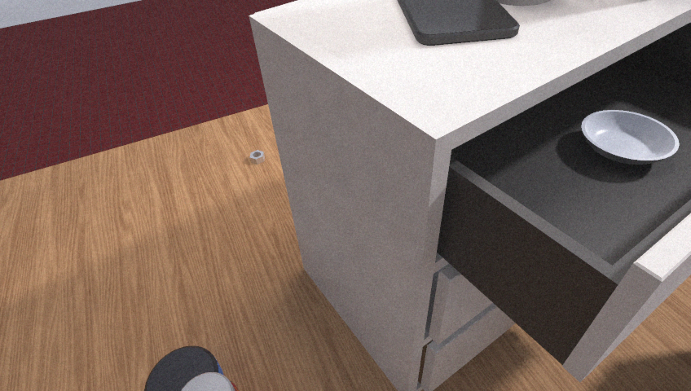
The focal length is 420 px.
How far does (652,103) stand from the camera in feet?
1.44

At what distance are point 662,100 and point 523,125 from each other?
159 millimetres

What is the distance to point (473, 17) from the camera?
317 millimetres

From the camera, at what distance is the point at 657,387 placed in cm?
47.9

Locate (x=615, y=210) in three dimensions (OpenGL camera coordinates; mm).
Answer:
(218, -12, -335)

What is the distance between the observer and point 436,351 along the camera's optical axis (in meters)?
0.40

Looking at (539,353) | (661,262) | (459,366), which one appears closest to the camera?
(661,262)

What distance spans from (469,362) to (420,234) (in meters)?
0.31

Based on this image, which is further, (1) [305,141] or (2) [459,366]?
(2) [459,366]

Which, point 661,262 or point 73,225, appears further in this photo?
point 73,225

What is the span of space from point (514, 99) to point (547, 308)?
0.12 metres

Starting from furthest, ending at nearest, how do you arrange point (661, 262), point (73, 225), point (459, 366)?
point (73, 225), point (459, 366), point (661, 262)

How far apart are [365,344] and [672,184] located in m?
0.36

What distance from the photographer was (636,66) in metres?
0.49

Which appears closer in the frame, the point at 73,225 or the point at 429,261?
the point at 429,261

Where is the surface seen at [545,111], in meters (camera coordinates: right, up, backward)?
(0.212, 0.090, -0.441)

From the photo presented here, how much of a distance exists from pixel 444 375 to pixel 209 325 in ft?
1.04

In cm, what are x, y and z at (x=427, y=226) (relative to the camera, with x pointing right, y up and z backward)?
(5.4, -2.1, -27.2)

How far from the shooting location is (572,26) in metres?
0.31

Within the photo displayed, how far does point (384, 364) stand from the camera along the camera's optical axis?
19.42 inches

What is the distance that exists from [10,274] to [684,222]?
0.83 metres

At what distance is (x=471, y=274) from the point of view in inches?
11.54

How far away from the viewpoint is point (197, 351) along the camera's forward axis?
1.665ft
